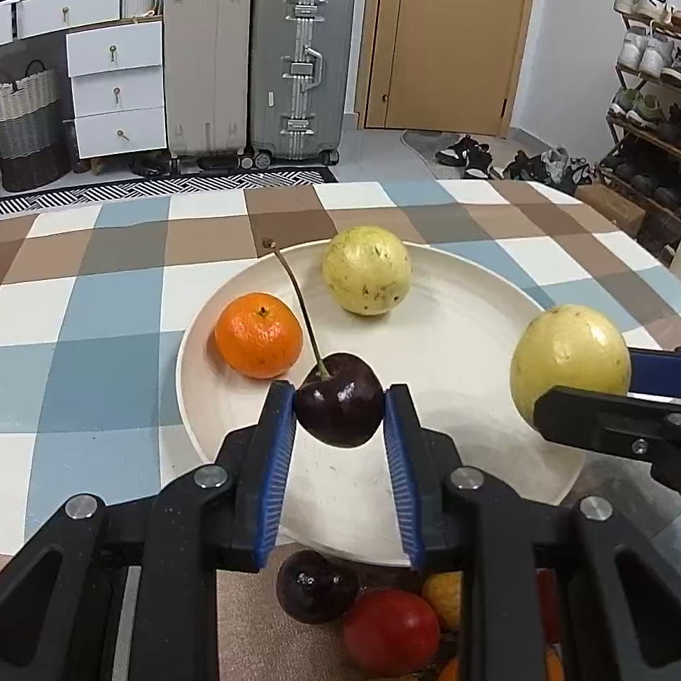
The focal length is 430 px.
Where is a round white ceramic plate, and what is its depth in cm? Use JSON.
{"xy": [490, 349], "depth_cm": 26.3}
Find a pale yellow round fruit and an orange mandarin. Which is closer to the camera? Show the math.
Pale yellow round fruit: pixel (365, 270), depth ≈ 25.2 cm
Orange mandarin: pixel (257, 334), depth ≈ 21.5 cm
Depths: 21.5 < 25.2
Closer: orange mandarin
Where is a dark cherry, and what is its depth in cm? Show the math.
Position in the image: (339, 408)
Endpoints: (313, 437), (371, 369)
Size in pixels = √((371 - 313)² + (437 - 369)²) = 89 px
Real size ≈ 2.7 cm
Depth = focal length · real size / size in pixels = 430 · 2.7 / 89 = 13.0 cm
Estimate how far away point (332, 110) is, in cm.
157.3
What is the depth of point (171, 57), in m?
1.33
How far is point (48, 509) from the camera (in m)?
0.15
